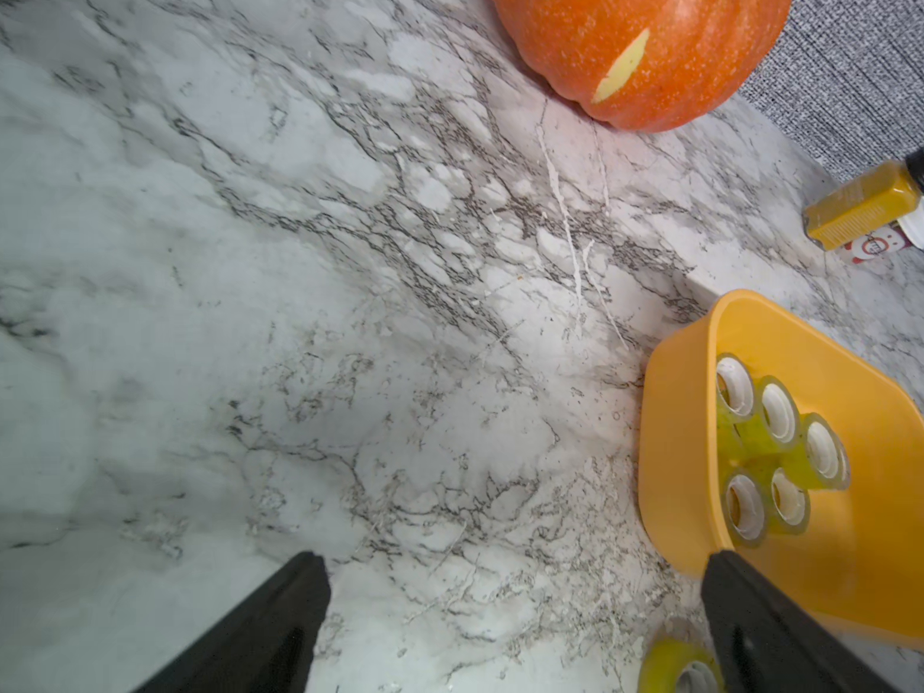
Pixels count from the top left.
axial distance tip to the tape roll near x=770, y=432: 0.135 m
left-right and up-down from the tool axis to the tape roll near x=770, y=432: right 0.163 m, down 0.070 m
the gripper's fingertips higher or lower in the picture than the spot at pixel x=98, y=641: higher
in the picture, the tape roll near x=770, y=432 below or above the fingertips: above
